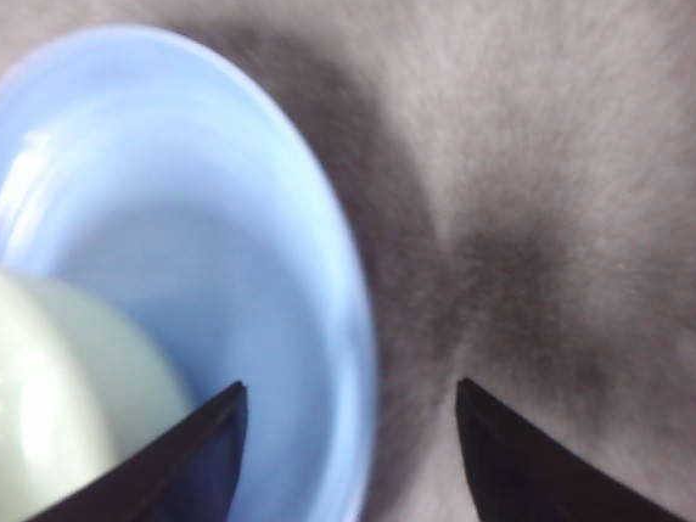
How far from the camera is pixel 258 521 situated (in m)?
0.16

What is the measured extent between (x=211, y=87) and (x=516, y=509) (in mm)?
130

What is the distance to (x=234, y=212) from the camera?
0.17m

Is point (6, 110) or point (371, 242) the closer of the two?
point (371, 242)

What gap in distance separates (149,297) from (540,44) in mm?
140

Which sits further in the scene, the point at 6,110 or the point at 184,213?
the point at 6,110

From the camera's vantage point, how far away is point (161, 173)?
18.2cm

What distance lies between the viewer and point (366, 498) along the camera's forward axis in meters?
0.15

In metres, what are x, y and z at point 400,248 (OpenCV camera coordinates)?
(0.014, -0.003, 0.146)

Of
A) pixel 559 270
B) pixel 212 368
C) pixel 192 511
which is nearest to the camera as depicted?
pixel 192 511

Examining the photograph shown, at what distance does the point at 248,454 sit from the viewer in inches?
6.41

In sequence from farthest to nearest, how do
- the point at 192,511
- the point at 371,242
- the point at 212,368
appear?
the point at 212,368
the point at 371,242
the point at 192,511

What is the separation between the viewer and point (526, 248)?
13.1cm

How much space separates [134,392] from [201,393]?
44 millimetres

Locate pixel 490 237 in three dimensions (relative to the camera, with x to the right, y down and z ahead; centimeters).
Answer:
(3.5, -0.6, 13.5)

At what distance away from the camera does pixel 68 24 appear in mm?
215

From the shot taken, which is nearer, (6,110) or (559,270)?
(559,270)

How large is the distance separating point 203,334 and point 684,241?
0.437 feet

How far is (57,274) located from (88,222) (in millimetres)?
25

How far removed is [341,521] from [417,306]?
56 millimetres

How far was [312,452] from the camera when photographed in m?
0.14

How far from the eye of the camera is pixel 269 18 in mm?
168

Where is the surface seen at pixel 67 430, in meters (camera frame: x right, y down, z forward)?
(-0.063, 0.038, 0.123)
